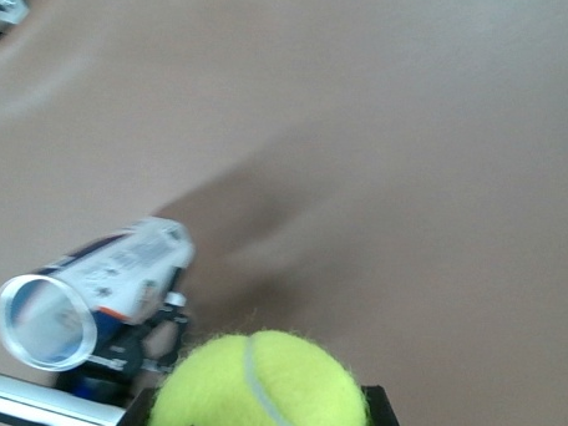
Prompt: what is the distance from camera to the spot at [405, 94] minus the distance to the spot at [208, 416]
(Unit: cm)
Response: 34.8 centimetres

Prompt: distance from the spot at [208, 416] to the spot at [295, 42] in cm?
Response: 41.9 centimetres

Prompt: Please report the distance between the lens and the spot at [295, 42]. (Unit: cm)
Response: 47.3 centimetres

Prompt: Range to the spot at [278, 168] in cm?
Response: 50.4 centimetres

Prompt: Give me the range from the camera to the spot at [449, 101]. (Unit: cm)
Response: 45.4 centimetres

